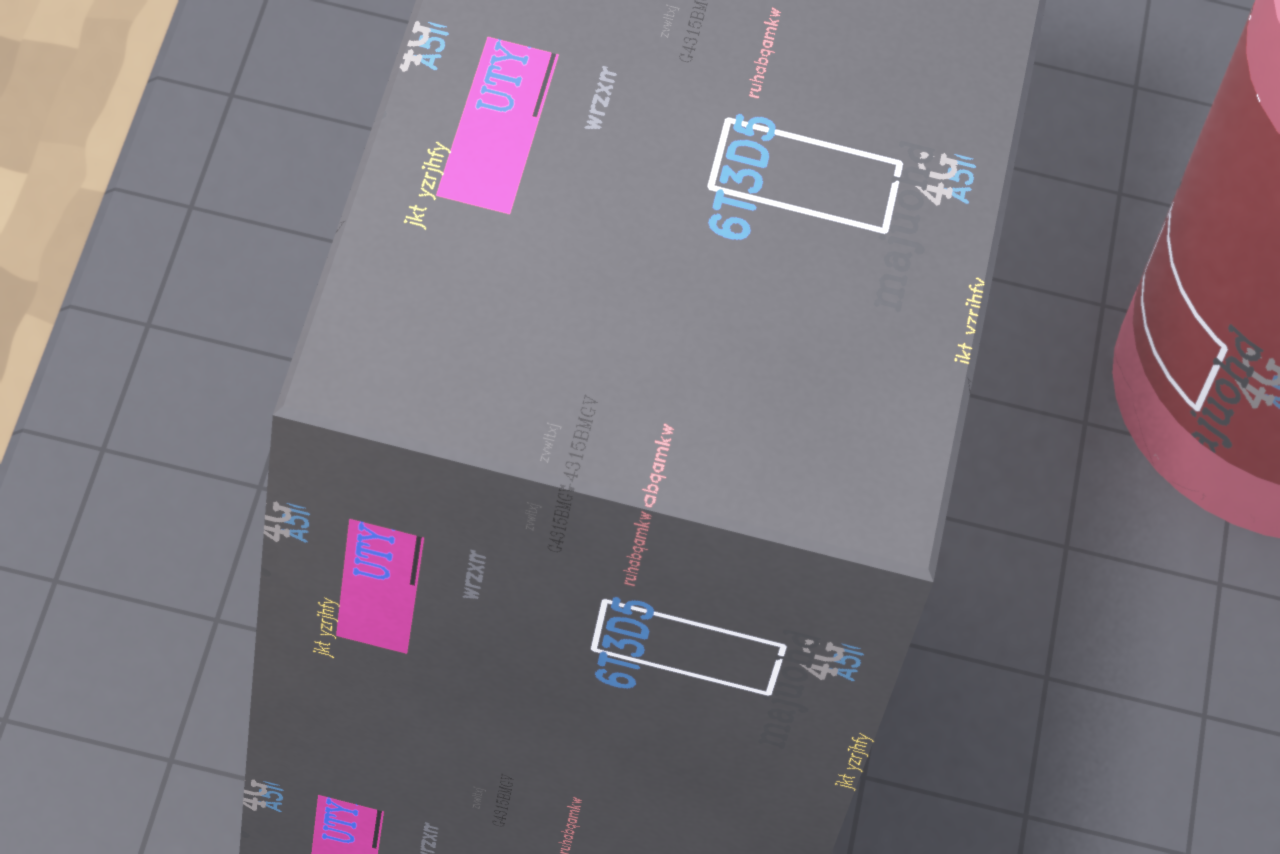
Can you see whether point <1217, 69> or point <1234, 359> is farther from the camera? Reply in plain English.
Point <1217, 69>, it's more distant.
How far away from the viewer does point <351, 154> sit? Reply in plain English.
Roughly 62.3 cm.
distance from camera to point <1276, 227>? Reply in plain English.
Approximately 54.7 cm.
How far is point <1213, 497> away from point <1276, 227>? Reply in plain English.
About 6.8 cm.
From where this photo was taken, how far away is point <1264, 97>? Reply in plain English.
It's about 53.8 cm away.
